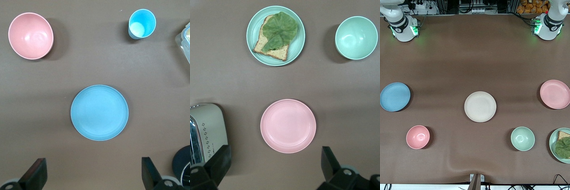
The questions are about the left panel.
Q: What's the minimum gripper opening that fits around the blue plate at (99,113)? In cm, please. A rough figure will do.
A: 21 cm
